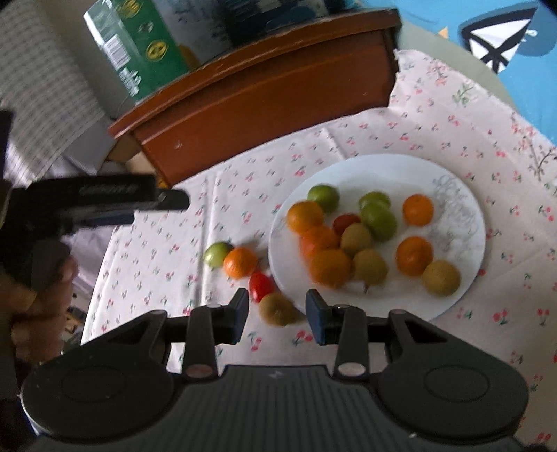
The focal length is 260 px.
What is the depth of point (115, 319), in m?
0.286
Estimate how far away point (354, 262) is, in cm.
19.0
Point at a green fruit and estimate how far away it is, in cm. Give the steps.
Pixel: (218, 252)
Endpoints: (209, 266), (223, 241)
Span in the image = sqrt((223 - 209)**2 + (266 - 241)**2) = 29 px
Actual span ~ 3.0 cm
Distance from the camera = focal length * actual span / span in the image = 260 * 3.0 / 29 = 26.9 cm
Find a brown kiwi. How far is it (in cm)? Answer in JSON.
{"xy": [278, 309], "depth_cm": 19.8}
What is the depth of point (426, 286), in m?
0.157
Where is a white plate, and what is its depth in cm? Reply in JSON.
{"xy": [452, 181], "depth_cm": 21.0}
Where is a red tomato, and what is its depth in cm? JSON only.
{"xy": [261, 285], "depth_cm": 22.5}
